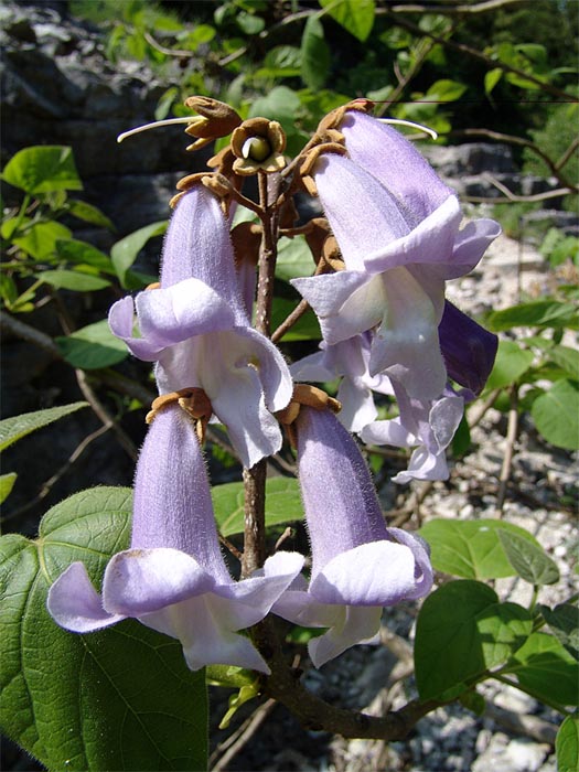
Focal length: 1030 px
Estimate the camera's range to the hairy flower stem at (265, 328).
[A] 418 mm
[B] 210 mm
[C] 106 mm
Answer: [B] 210 mm
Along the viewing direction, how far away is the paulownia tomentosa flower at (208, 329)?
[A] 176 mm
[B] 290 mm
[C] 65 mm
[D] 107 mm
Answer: [A] 176 mm
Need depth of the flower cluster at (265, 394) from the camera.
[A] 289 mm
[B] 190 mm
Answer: [B] 190 mm
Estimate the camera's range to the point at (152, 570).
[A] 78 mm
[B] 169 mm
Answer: [B] 169 mm
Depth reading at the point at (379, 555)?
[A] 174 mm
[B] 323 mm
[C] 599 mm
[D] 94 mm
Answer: [A] 174 mm
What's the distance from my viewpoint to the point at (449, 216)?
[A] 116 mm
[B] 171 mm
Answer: [B] 171 mm
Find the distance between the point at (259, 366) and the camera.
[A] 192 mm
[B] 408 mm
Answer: [A] 192 mm
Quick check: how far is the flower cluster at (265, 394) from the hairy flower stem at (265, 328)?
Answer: 24 mm
